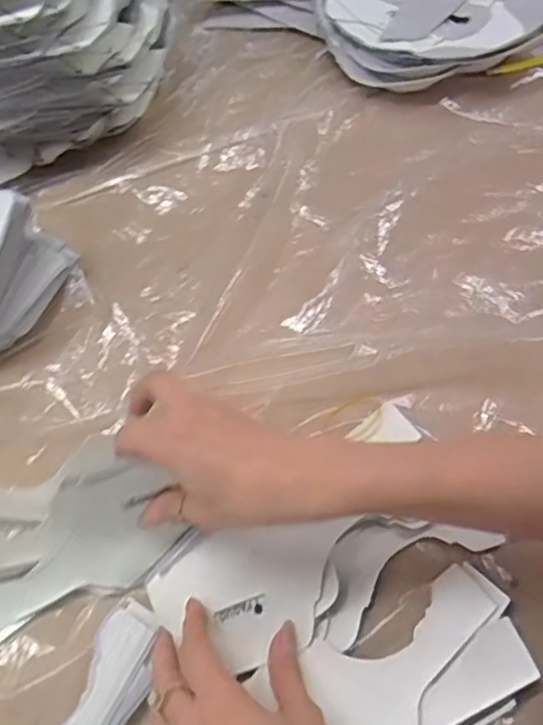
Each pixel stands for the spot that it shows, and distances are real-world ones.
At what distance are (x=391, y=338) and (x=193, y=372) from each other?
0.512 ft

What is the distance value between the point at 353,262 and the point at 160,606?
0.29m

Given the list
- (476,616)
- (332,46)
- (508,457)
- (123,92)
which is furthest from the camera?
(332,46)

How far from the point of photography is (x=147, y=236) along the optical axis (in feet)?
1.84

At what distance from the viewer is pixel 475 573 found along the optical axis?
0.42 m

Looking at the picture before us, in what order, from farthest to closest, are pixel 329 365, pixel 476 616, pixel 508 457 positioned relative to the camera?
pixel 329 365 > pixel 476 616 > pixel 508 457

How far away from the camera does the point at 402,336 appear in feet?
1.60

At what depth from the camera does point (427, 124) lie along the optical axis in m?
0.58

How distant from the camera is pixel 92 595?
0.45m

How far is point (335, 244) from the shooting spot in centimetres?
53.7

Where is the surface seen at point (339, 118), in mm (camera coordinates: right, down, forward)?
(67, -240, 594)

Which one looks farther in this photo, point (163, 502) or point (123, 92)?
point (123, 92)

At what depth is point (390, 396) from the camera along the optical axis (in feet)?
1.58

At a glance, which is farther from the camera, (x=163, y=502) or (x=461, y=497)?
(x=163, y=502)

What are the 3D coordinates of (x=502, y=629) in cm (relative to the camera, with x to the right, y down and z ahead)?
(14.3, 16.2, 40.5)

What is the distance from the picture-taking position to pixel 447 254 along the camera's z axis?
1.714ft

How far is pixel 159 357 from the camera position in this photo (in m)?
0.51

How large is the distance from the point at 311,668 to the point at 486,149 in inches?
17.07

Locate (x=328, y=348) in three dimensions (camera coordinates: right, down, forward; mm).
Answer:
(45, -12, 491)

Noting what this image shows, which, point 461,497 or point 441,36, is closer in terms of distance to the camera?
point 461,497

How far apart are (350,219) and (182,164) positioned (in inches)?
6.94

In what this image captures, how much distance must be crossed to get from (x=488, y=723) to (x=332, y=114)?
0.49 m

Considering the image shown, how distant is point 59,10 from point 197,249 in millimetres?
218
